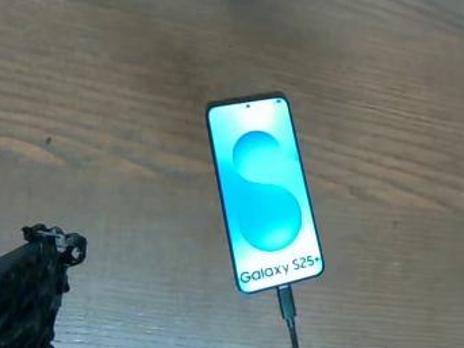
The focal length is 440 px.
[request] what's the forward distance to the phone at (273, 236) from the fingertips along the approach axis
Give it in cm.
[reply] 21.4 centimeters.
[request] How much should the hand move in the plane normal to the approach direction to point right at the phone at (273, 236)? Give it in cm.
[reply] 0.1 centimeters to the left / 18.1 centimeters down.
